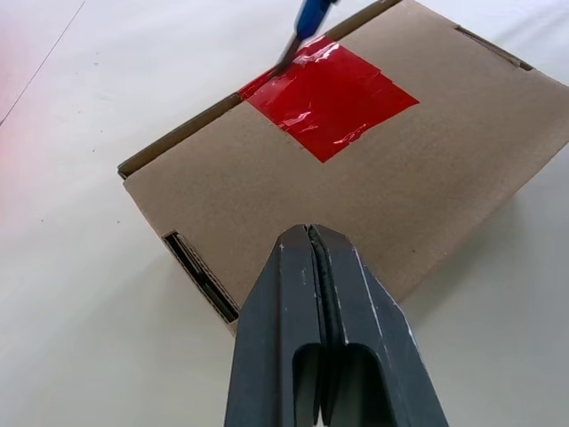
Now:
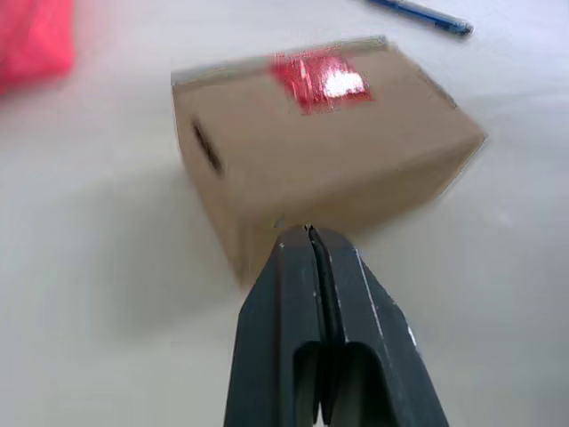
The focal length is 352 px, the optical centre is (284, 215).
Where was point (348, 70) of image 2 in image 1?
moved
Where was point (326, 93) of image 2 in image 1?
moved
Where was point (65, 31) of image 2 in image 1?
out of view
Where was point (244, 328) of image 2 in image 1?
on the gripper
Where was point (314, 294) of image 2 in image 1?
on the gripper
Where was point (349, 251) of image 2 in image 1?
on the gripper
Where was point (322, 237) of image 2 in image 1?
on the gripper
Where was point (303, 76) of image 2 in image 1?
moved
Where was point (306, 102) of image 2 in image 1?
moved
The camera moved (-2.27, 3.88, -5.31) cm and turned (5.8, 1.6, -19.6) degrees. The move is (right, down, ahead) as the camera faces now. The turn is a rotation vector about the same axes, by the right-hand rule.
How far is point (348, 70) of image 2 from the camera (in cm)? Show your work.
Match in image 1: it moved, so can't triangulate
Estimated depth ≈ 18.9 cm
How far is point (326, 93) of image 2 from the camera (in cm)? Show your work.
Match in image 1: it moved, so can't triangulate
Estimated depth ≈ 17.6 cm
